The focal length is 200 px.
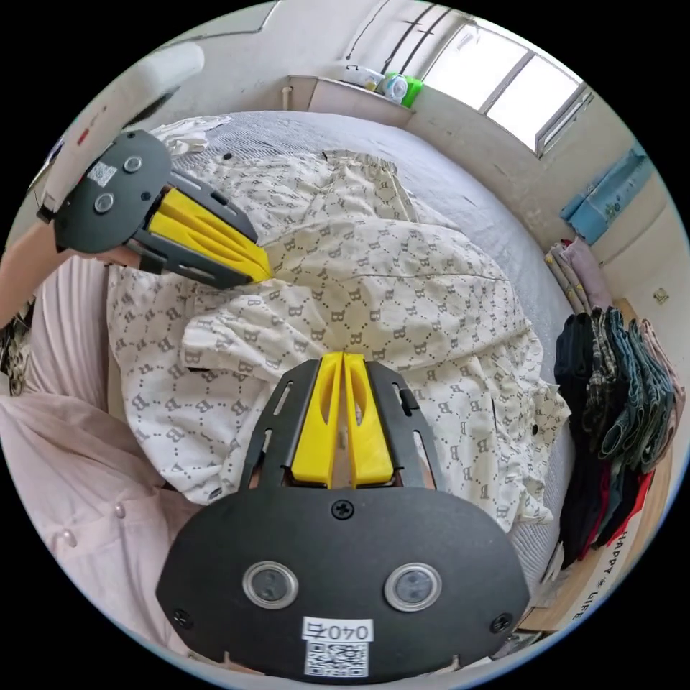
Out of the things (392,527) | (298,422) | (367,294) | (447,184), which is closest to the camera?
(392,527)

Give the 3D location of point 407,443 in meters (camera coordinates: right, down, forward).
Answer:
(0.022, 0.032, 0.067)

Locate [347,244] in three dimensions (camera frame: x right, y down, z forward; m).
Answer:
(0.001, -0.103, 0.175)

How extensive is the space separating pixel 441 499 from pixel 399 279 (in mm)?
175

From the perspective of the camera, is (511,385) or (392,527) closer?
(392,527)

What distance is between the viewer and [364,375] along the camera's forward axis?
0.100m

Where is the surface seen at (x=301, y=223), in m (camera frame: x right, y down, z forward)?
(-0.051, -0.150, 0.201)

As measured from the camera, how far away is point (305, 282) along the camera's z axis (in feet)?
0.556

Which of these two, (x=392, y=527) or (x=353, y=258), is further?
(x=353, y=258)

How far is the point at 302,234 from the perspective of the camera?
6.79 inches

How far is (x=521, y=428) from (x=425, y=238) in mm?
249

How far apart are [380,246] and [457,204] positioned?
22.95 inches

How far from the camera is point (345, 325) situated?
0.168m

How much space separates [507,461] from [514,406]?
64 millimetres

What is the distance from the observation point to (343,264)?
16.8 cm

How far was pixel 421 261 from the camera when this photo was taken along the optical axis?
0.190m

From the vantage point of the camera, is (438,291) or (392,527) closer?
(392,527)

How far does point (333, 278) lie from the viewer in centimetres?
16.7

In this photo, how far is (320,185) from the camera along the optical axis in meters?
0.252

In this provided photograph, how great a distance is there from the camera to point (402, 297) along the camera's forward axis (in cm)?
17.5

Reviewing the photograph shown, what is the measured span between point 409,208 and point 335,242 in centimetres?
17.3

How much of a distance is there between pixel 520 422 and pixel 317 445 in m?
0.247

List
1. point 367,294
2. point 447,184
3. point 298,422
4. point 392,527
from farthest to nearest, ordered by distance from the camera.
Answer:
point 447,184 → point 367,294 → point 298,422 → point 392,527
